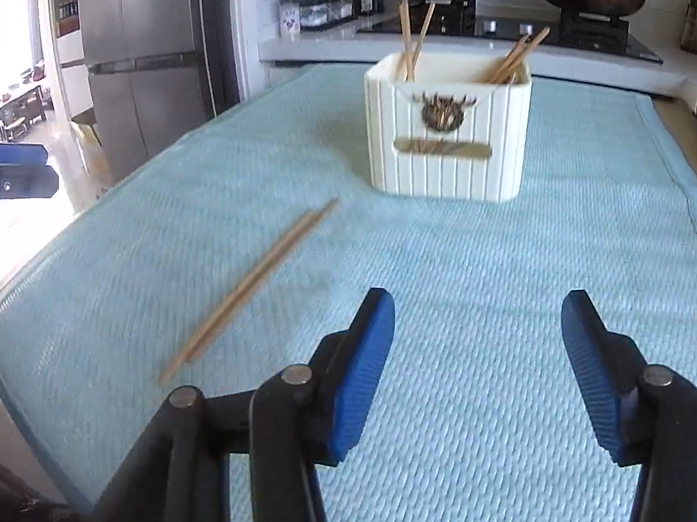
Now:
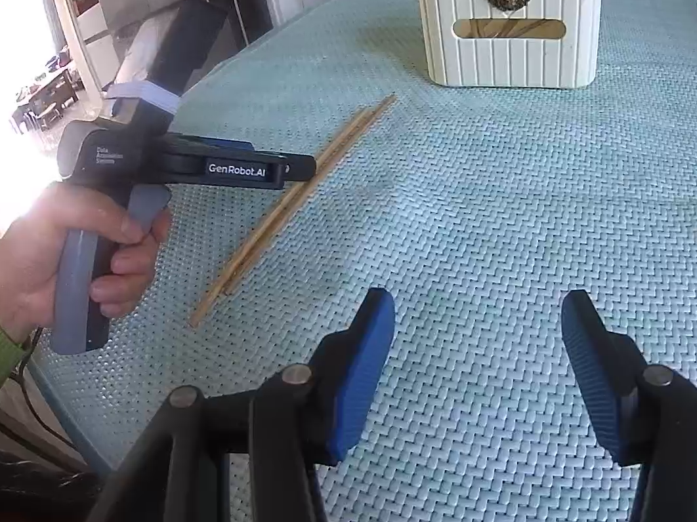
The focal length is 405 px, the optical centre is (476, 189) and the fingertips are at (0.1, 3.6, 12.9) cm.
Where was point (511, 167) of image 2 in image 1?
[430, 278]
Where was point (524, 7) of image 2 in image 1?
[456, 130]
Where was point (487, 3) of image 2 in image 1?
[424, 125]
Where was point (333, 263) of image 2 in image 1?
[277, 349]
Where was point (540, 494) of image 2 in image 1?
out of view
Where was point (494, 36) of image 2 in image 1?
[428, 153]
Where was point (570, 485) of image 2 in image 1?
out of view
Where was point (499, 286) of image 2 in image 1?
[410, 379]
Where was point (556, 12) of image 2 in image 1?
[484, 136]
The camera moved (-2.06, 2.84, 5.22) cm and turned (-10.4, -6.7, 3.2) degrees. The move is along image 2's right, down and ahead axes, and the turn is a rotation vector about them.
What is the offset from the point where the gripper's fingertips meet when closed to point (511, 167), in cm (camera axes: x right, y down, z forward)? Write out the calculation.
Same point in image 1: (430, 278)
Lens distortion: small
Corrected for the turn = (430, 278) rotated by (10.4, 6.7, -3.2) degrees = (481, 204)
Shift in y = 204 - 167 = 37 px
Pixels from centre = 204 - 189 = 15 px
Depth = (focal length * move down - pixels from centre * move ahead) / shift = (405 * 2.84 - 15 * 5.22) / 37 = (1150.2 - 78.3) / 37 = 1071.9 / 37 = 29.0 cm
Right of the camera = (x - centre x) * depth / focal length = (511 - 476) * 29.0 / 405 = 2.5 cm
Down from the camera = (y - centre y) * depth / focal length = (167 - 189) * 29.0 / 405 = -1.6 cm
From the fingertips = (right, down, depth) - fingertips = (2.5, -1.6, 29.0) - (0.1, 3.6, 12.9) = (2.4, -5.2, 16.1) cm
Between the fingers? no
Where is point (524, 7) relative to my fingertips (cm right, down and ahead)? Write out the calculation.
Same point in image 1: (456, 130)
Lens distortion: too large to triangulate
Estimated depth ≈ 31.1 cm
Right of the camera ≈ 4.1 cm
Down from the camera ≈ -15.2 cm
From the fingertips = (right, down, depth) - fingertips = (4.1, -15.2, 31.1) - (0.1, 3.6, 12.9) = (4.0, -18.8, 18.2) cm
Between the fingers? no
